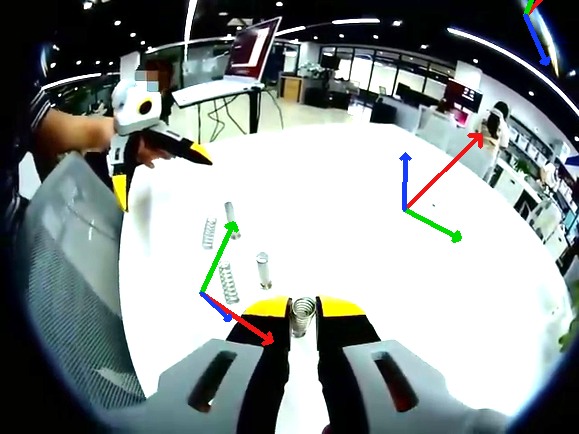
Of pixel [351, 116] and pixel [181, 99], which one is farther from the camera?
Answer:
pixel [351, 116]
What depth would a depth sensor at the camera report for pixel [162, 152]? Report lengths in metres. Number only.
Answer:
0.256
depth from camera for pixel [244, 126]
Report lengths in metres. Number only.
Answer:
2.504
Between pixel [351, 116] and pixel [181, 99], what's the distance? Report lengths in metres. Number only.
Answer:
4.255
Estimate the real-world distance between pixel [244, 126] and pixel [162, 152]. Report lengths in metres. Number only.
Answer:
2.597
